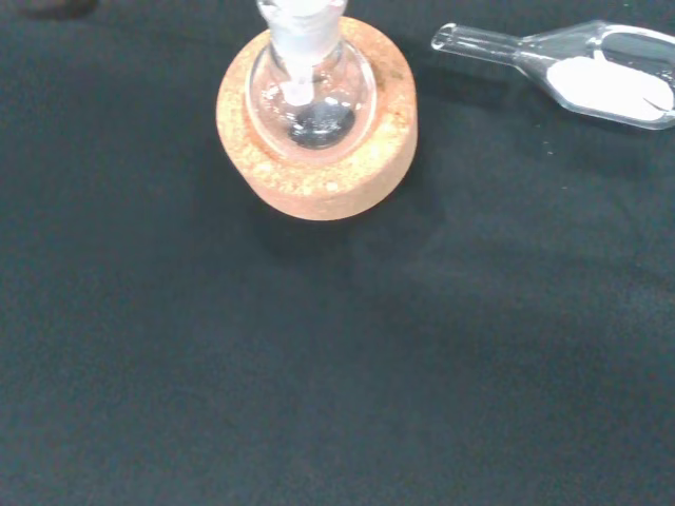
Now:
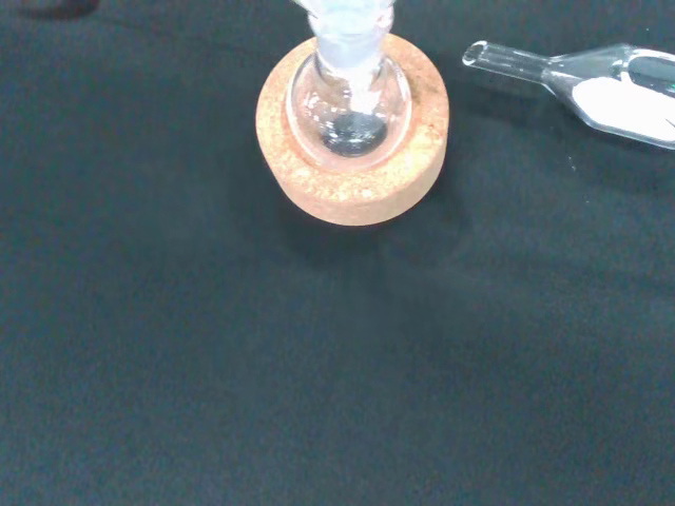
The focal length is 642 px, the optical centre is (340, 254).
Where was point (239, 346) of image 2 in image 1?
[208, 348]
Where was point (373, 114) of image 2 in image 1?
[339, 103]
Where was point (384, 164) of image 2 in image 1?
[349, 156]
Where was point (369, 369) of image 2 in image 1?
[341, 369]
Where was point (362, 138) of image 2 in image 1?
[328, 129]
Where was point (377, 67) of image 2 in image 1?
[334, 54]
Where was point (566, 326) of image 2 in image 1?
[544, 318]
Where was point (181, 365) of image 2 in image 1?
[149, 369]
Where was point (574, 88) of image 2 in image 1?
[548, 69]
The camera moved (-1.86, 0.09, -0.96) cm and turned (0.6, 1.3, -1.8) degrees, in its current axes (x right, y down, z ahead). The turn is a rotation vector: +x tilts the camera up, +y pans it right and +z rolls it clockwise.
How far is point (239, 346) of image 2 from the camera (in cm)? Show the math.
Match in image 1: (208, 348)
Lens distortion: small
With the camera's turn undone = (208, 348) rotated by (-0.6, -1.3, 1.8) degrees = (190, 351)
Disparity in x = 190 - 239 = -49 px
Pixels from centre = 190 - 340 = -150 px
Depth = (focal length * move right - pixels from centre * move ahead) / disparity = (642 * (-1.86) - (-150) * (-0.96)) / (-49) = (-1194.12 - 144) / (-49) = -1338.12 / (-49) = 27.3 cm
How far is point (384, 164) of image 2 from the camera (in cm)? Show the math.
Match in image 1: (349, 156)
Lens distortion: small
With the camera's turn undone = (349, 156) rotated by (-0.6, -1.3, 1.8) degrees = (337, 163)
Disparity in x = 337 - 384 = -47 px
Pixels from centre = 337 - 340 = -3 px
Depth = (focal length * move right - pixels from centre * move ahead) / disparity = (642 * (-1.86) - (-3) * (-0.96)) / (-47) = (-1194.12 - 2.88) / (-47) = -1197 / (-47) = 25.5 cm
